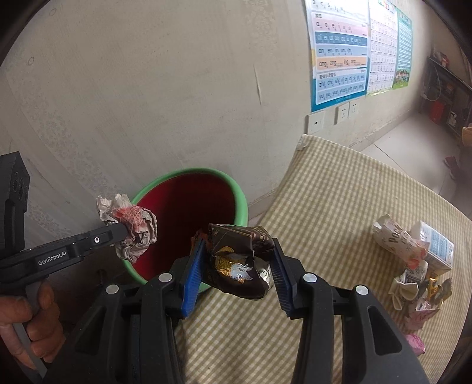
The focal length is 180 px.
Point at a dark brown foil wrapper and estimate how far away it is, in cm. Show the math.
Position in the image: (238, 258)
Endpoints: (206, 258), (268, 264)
Size in pixels = sqrt((268 - 206)^2 + (264 - 258)^2) = 62 px
Real size: about 3.7 cm
Distance from the camera = focal length * real size / size in pixels = 180 * 3.7 / 62 = 10.7 cm
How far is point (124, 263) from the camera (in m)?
0.251
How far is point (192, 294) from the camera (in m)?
0.074
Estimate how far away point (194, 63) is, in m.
0.292
